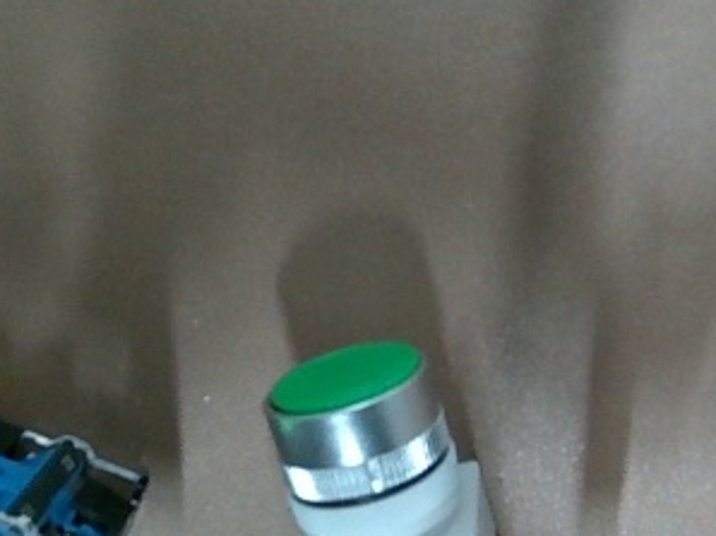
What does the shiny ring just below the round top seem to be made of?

Silvery metal

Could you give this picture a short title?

Push button on a brown surface

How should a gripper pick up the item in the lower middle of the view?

Grip it gently around its cylindrical sides and avoid pressing down on the top.

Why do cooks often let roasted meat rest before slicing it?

Resting helps the meat hold on to its juices when it is cut.

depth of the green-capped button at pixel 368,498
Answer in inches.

5.4

